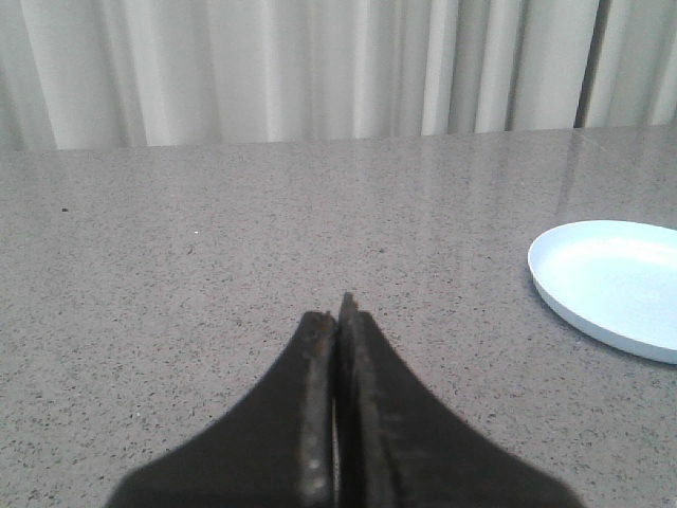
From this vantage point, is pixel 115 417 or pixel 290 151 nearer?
pixel 115 417

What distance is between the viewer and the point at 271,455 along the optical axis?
6.4 cm

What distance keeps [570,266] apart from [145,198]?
0.455 m

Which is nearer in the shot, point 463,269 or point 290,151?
point 463,269

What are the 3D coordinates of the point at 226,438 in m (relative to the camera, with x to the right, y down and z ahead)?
(-0.015, 0.027, 0.068)

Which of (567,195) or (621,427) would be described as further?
(567,195)

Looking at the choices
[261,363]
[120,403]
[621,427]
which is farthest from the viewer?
[261,363]

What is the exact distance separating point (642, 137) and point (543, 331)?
53.8 centimetres

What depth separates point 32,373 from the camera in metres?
0.354

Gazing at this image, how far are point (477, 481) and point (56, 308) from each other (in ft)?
1.415

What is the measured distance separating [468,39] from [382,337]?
731 millimetres

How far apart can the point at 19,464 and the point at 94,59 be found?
0.578m

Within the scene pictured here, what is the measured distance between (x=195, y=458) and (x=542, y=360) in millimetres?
339

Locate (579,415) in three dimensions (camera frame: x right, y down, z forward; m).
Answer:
(0.145, 0.112, 0.316)

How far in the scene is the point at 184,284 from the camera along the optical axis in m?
0.445

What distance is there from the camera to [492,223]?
0.535 m

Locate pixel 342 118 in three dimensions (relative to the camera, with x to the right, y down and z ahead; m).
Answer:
(0.004, -0.170, 0.784)

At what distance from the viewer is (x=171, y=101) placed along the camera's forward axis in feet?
2.403

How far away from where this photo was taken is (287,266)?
468 mm

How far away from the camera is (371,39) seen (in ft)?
2.360

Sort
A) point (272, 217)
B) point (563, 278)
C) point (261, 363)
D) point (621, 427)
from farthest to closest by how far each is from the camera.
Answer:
point (272, 217) > point (563, 278) > point (261, 363) > point (621, 427)

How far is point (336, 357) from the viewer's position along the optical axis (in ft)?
0.371

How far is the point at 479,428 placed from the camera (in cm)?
30.7
